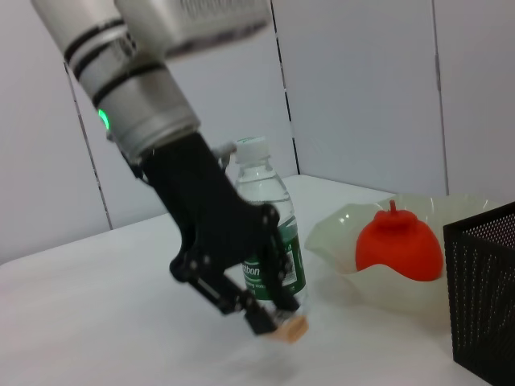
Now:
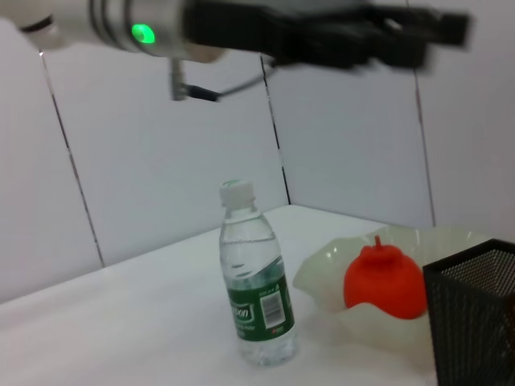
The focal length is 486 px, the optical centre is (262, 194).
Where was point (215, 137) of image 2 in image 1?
[225, 103]
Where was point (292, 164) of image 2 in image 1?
[303, 132]
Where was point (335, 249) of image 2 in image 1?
[347, 215]
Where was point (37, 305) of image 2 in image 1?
[45, 264]
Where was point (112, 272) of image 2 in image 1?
[120, 234]
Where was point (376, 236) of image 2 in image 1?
[391, 201]
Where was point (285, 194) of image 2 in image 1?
[294, 164]
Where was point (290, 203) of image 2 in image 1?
[299, 173]
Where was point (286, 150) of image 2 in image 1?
[298, 118]
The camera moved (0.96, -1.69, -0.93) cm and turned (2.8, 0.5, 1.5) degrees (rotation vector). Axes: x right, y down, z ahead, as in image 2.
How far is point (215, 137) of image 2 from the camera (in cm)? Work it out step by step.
Same point in image 1: (225, 103)
Lens distortion: small
Corrected for the turn = (225, 103) rotated by (-2.8, -0.5, -1.5) degrees = (219, 128)
Parallax in y = 128 - 137 = -9 px, too small to triangulate
Depth by eye ≈ 96.7 cm
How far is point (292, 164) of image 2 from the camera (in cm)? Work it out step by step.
Same point in image 1: (303, 132)
Lens distortion: small
Corrected for the turn = (303, 132) rotated by (-2.8, -0.5, -1.5) degrees = (297, 155)
Parallax in y = 155 - 164 = -9 px, too small to triangulate
Depth by eye ≈ 100.3 cm
